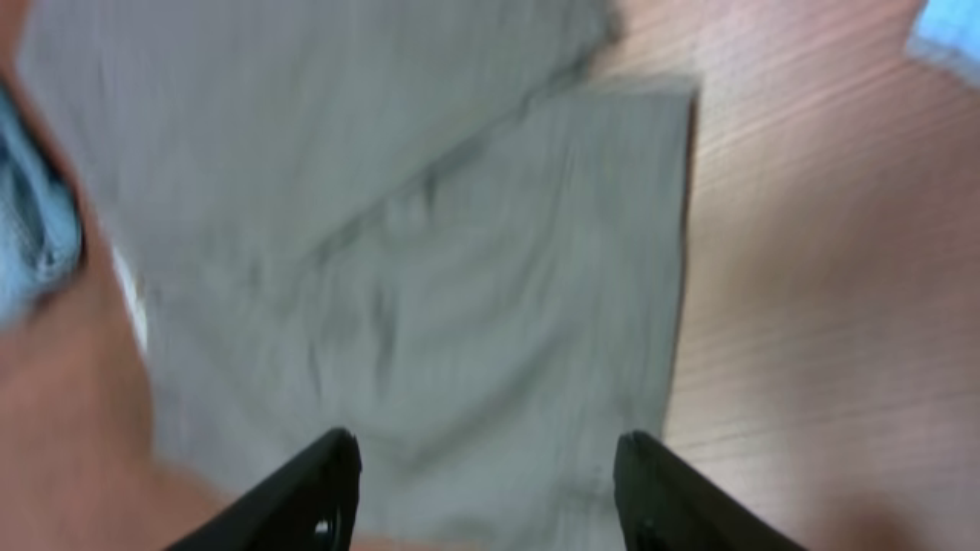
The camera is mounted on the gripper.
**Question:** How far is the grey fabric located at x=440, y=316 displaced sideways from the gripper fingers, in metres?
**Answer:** 0.030 m to the left

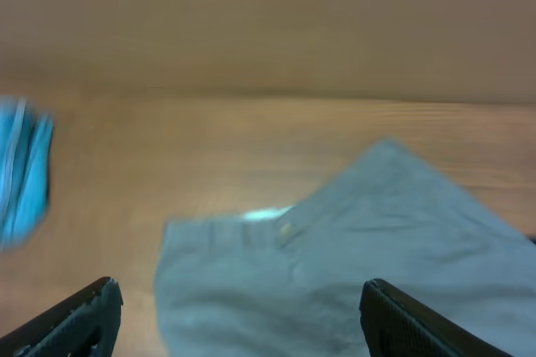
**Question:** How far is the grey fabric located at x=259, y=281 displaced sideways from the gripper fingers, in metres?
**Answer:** 0.026 m to the right

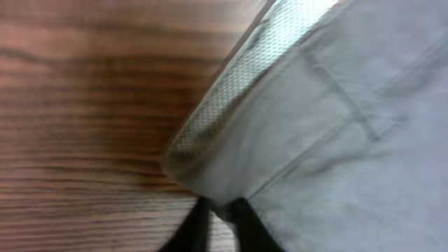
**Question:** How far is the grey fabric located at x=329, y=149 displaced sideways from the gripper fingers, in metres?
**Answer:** 0.050 m to the right

